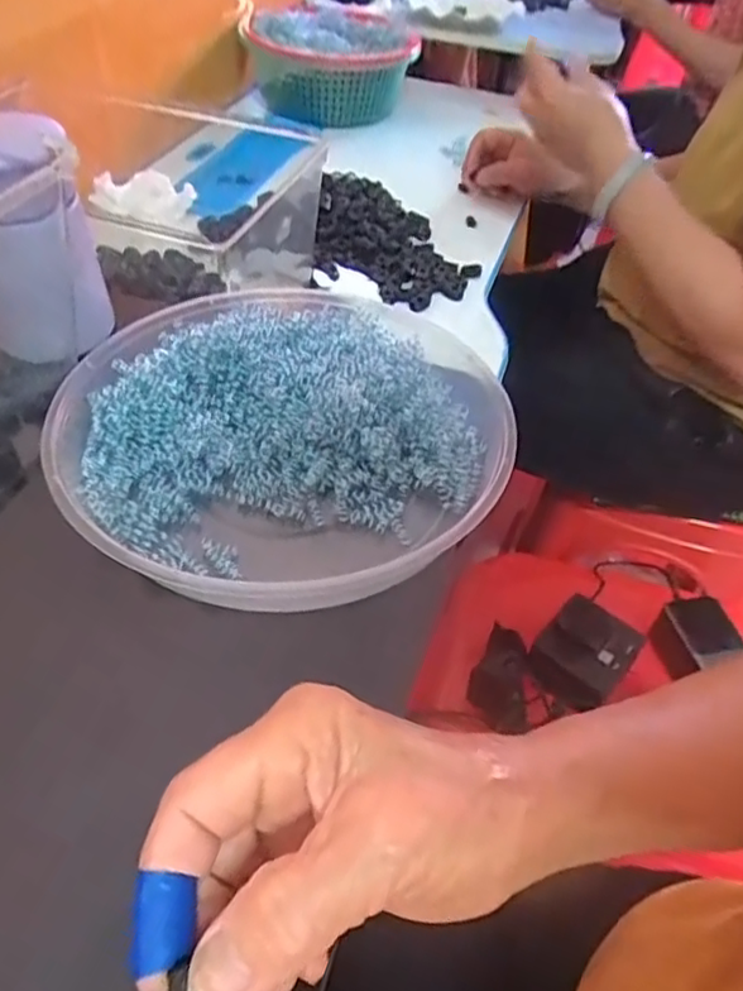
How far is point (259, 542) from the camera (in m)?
0.38
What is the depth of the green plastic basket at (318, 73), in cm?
103.8
